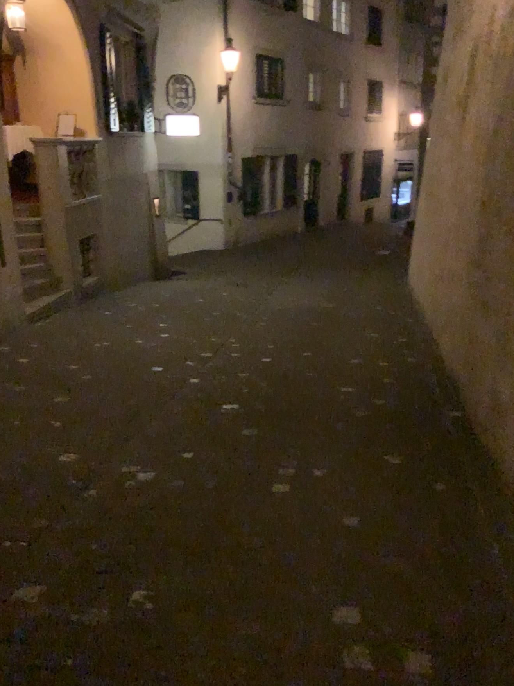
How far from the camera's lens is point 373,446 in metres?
3.67

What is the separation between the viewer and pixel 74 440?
3.78m

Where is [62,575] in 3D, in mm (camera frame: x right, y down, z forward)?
(-746, 893, 2382)

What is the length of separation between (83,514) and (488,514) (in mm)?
1853

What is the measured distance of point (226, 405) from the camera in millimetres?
4483

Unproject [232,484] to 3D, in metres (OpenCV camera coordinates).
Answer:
(-0.12, 0.72, 3.16)

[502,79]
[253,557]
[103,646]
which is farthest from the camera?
[502,79]

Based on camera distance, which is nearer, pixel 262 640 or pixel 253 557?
pixel 262 640

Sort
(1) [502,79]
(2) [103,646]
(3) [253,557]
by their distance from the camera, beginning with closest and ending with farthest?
(2) [103,646], (3) [253,557], (1) [502,79]

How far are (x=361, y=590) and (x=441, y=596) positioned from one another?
0.28 meters

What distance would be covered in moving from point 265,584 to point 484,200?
2751mm

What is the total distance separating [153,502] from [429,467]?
1482 mm

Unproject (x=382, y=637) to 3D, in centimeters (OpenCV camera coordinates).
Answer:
(40, 94, 198)

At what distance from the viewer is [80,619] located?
6.87 ft

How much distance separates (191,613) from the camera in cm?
212

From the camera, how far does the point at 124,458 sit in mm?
3531

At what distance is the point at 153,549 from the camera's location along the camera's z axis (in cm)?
256

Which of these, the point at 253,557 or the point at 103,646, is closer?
the point at 103,646

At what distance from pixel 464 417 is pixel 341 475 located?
123 cm

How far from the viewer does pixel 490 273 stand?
346cm

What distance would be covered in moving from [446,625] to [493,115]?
3101mm

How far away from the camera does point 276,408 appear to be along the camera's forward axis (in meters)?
4.41
